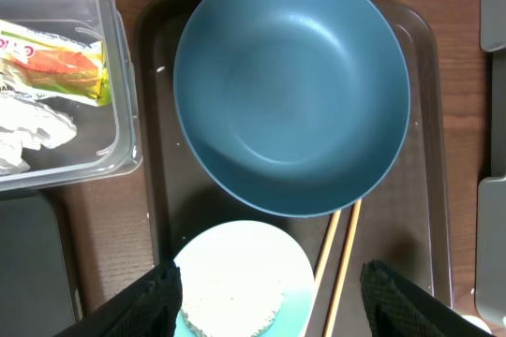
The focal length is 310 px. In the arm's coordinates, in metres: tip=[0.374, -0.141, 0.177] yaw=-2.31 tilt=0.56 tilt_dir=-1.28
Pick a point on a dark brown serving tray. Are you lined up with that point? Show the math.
Dark brown serving tray: at (403, 223)
Going straight down, the gripper lands at: (205, 210)
Gap right in the picture ≈ 0.211 m
Gap up in the picture ≈ -0.020 m
Picture right, in the arm's axes = (cos(yaw), sin(yaw)) = (cos(-2.31), sin(-2.31)) = (-0.674, -0.739)
Picture up, in the arm's axes = (-sin(yaw), cos(yaw)) = (0.739, -0.674)
Move = gap right × picture right + gap up × picture up = 0.211 × (-0.674, -0.739) + (-0.020) × (0.739, -0.674) = (-0.157, -0.142) m
Target = tip + move = (0.374, -0.141) + (-0.157, -0.142) = (0.217, -0.283) m
Distance to move = √((-0.157)² + (-0.142)²) = 0.212 m
Lined up (within 0.02 m)? 0.212 ≥ 0.02, so no
